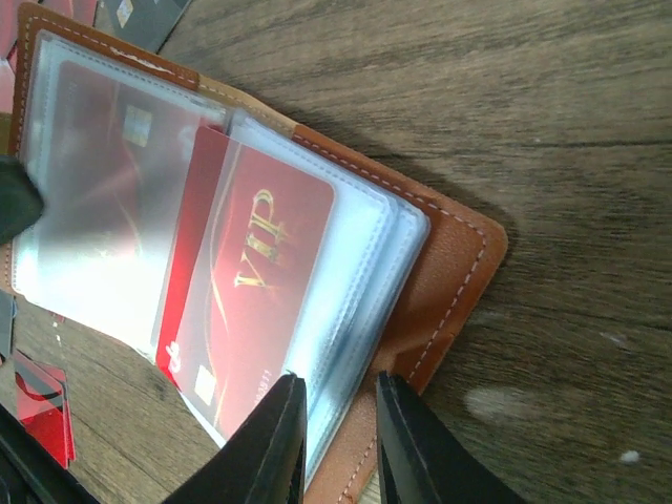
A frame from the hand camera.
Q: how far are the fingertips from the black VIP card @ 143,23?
approx. 6.0 inches

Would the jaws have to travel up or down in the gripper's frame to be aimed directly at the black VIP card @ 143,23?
up

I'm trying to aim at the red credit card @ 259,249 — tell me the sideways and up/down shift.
0.8 inches left; 1.0 inches up

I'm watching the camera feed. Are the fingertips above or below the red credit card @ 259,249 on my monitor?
below

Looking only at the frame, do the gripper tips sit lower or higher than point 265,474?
higher

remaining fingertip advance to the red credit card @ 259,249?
approx. 1.0 inches

